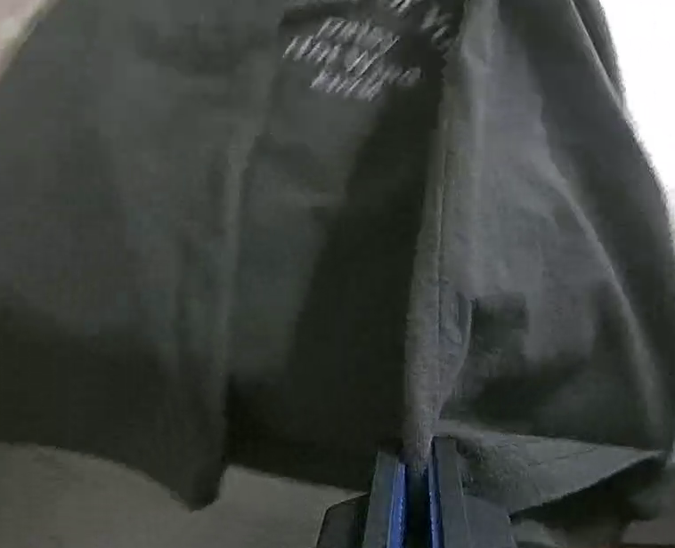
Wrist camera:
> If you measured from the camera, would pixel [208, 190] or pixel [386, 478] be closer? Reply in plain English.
The closer one is pixel [386, 478].
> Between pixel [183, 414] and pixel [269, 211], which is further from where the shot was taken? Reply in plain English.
Pixel [269, 211] lies farther out.
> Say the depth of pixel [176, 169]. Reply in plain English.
Roughly 16.4 centimeters.
